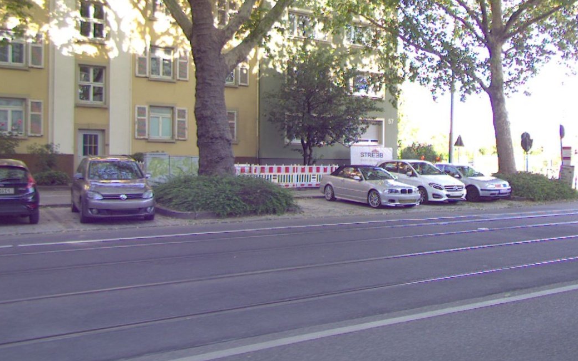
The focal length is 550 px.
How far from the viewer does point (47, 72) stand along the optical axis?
24.9 m

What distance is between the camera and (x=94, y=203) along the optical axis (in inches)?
515

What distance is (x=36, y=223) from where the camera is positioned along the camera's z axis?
13.0m

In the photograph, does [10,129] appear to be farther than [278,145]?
No

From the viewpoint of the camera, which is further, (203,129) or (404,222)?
(203,129)

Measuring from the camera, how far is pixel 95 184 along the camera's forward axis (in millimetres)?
13301

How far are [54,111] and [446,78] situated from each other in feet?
56.6

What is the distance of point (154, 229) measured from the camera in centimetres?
1167

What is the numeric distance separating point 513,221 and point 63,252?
9.56m

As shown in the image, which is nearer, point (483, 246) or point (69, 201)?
point (483, 246)

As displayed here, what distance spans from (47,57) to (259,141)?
1107 cm

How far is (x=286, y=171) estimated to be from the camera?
24.1 m

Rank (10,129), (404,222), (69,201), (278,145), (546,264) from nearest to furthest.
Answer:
(546,264), (404,222), (69,201), (10,129), (278,145)

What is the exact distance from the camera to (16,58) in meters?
24.9

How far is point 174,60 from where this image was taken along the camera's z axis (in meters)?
27.8

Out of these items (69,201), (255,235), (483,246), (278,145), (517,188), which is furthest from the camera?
(278,145)

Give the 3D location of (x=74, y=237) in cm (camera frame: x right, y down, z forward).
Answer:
(-392, 100, 1025)

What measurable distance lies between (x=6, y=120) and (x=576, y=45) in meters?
27.9

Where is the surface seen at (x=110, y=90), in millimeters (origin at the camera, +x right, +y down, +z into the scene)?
(-8444, -4111, 26189)

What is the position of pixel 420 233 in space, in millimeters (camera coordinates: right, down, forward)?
(2564, 986, 10601)

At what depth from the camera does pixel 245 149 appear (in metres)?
30.1

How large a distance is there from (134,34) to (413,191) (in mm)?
16270

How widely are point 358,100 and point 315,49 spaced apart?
4.57 meters
